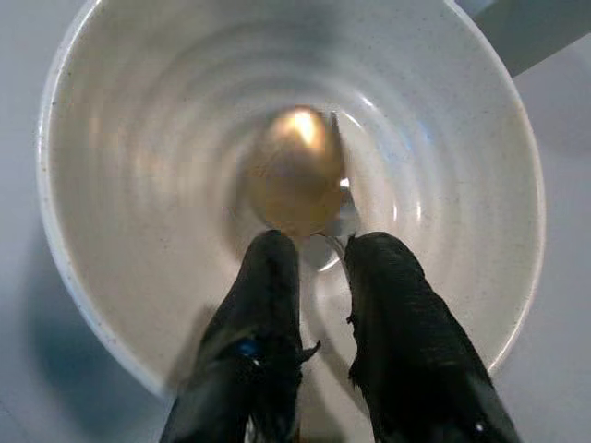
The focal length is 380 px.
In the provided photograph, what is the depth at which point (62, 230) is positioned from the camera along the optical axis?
0.082 m

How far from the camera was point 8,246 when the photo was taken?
123 millimetres

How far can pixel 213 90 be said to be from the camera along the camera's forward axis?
13.2 centimetres

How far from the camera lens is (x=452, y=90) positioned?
139 mm

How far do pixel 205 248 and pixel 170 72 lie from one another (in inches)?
2.31

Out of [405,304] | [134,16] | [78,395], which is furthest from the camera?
[78,395]

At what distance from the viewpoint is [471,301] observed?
0.134 m

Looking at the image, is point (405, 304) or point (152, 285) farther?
point (152, 285)

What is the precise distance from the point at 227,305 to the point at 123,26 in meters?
0.078

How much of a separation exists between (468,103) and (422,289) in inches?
3.75

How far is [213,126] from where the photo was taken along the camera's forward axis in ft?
0.446

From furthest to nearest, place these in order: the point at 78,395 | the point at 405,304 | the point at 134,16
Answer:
the point at 78,395 > the point at 134,16 > the point at 405,304

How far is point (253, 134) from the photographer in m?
0.143

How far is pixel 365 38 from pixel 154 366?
0.414 ft

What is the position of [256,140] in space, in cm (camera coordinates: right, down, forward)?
(-1.5, -3.0, 14.3)

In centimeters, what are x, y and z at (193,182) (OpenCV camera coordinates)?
(-3.5, -1.3, 13.1)

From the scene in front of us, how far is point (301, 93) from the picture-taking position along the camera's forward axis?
14.8cm

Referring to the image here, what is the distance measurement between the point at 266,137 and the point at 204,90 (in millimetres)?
28

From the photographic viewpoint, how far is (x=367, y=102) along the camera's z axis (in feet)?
0.501

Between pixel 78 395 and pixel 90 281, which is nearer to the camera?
pixel 90 281

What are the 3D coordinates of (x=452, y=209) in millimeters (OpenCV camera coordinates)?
(64, -3, 149)

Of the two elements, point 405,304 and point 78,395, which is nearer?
point 405,304

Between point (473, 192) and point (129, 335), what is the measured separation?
129 mm
